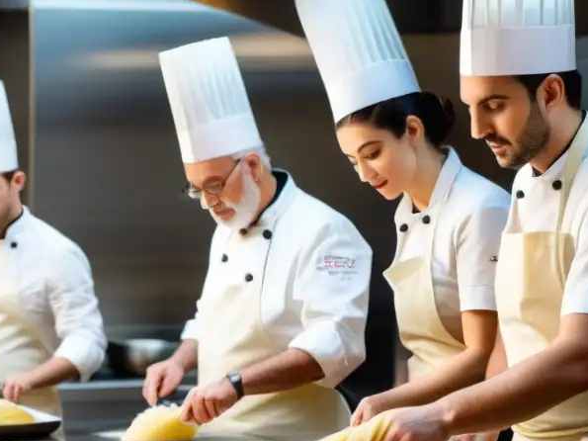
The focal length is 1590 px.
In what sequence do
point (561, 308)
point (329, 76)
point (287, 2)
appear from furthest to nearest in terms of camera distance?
1. point (287, 2)
2. point (329, 76)
3. point (561, 308)

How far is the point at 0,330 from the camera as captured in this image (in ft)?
15.8

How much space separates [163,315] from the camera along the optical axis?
17.7ft

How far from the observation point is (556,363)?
243 centimetres

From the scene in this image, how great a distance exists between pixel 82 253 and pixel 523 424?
92.1 inches

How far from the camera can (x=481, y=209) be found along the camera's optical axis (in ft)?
10.4

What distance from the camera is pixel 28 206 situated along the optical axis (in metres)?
5.32

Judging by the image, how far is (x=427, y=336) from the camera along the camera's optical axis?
3.29m

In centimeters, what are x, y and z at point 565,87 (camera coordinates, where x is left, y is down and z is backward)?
(-47, -23, -272)

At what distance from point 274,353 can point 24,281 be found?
1.35 m

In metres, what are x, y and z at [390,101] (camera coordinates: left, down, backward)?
(-0.20, -0.24, -3.25)

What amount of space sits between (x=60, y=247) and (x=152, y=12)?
0.96 metres

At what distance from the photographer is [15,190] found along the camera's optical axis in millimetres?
4895

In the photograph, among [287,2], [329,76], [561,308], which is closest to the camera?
[561,308]

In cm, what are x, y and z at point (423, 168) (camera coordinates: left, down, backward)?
(-26, -11, -325)

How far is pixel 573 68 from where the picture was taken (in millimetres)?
2731

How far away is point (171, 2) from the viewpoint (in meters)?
5.34

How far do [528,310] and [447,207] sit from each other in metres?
0.53

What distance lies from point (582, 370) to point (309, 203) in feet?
4.50

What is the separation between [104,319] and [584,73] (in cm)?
210

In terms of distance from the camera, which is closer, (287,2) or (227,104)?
(227,104)

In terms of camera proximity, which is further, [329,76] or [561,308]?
[329,76]
